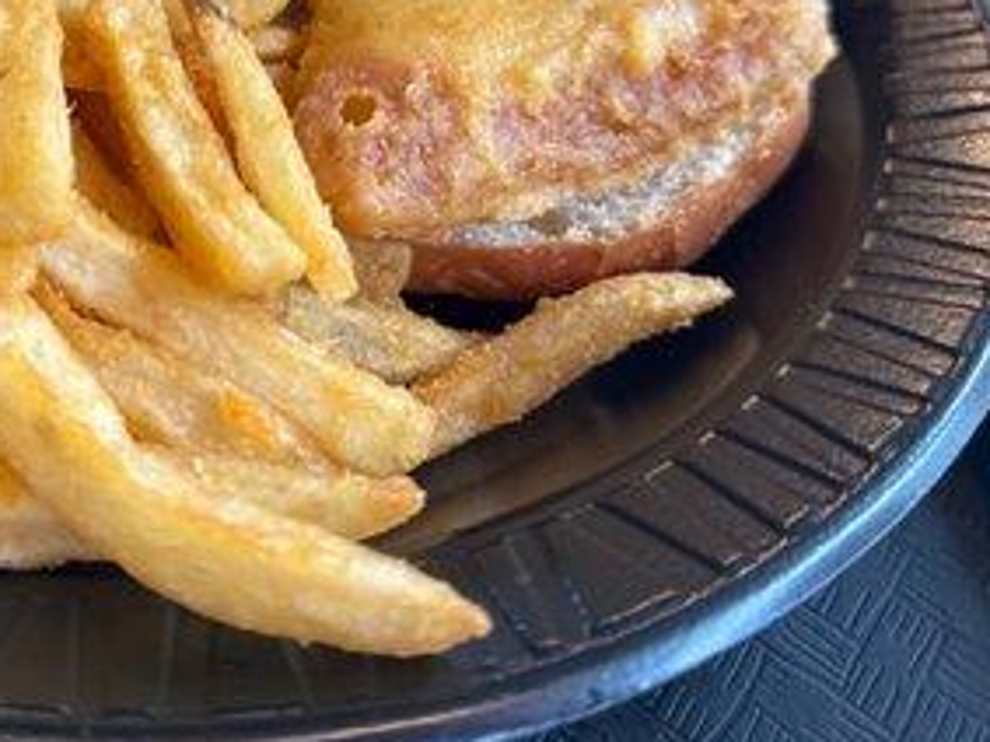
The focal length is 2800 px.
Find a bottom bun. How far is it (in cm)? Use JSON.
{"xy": [620, 218], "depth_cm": 44.4}
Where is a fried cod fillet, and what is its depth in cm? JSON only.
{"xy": [540, 82], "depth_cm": 43.2}
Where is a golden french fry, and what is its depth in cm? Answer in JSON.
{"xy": [176, 509], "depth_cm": 36.0}
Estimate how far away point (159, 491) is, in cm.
36.1
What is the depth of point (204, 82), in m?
0.41
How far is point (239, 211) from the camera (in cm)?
38.9
